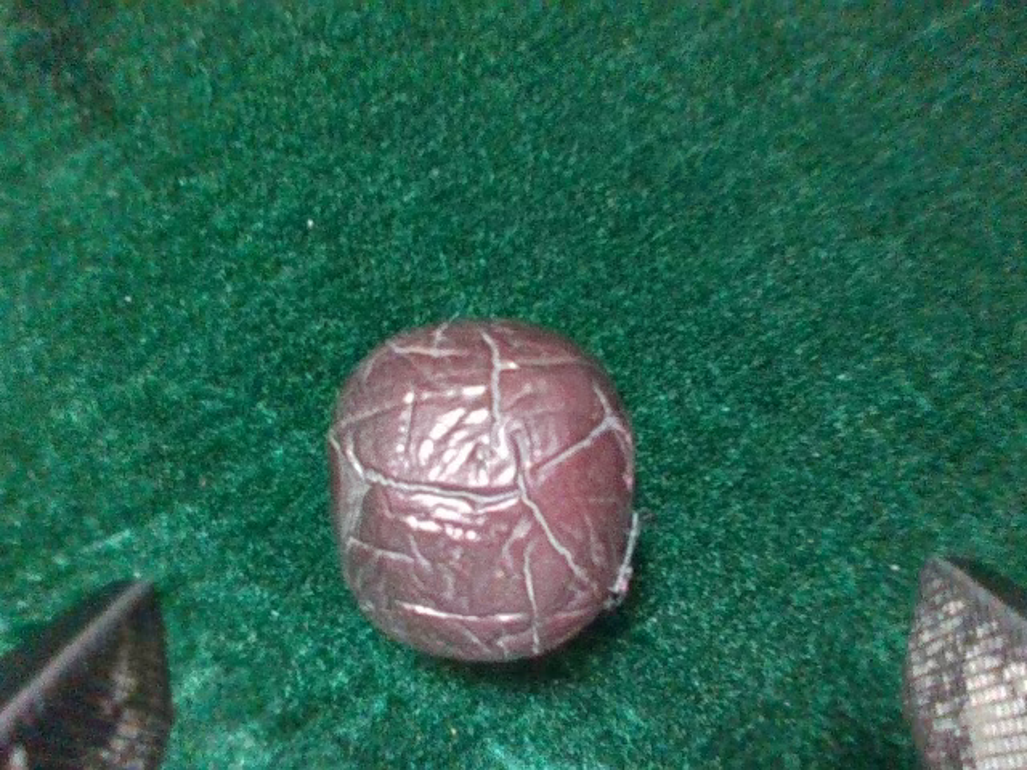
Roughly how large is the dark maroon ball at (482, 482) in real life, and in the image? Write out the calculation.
True size ≈ 5.5 cm
Opposite edges: (473, 323), (494, 659)
Size in the image = √((494 - 473)² + (659 - 323)²) = 337 px
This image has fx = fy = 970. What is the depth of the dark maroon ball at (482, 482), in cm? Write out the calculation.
Distance from the camera = focal length · true size / size in the image = 970 · 5.5 / 337 = 15.8 cm
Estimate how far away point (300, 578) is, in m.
0.202
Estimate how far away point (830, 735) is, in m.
0.210
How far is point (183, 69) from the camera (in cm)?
20.3
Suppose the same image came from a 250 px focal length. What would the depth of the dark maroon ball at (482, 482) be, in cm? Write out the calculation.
Distance from the camera = focal length · true size / size in the image = 250 · 5.5 / 337 = 4.1 cm
